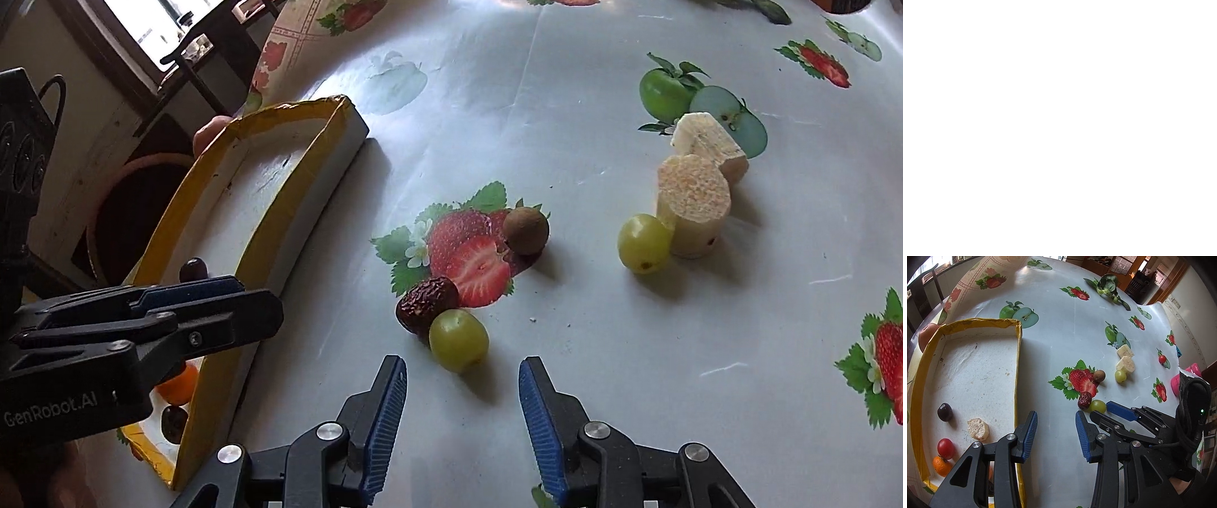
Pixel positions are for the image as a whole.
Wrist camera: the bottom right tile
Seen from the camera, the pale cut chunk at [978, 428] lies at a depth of 0.126 m.
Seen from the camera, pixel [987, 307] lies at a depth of 0.209 m.
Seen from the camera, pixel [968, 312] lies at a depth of 0.197 m.
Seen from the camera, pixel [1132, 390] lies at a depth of 0.223 m.
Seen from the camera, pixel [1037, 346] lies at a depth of 0.211 m.
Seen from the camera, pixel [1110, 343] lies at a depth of 0.258 m.
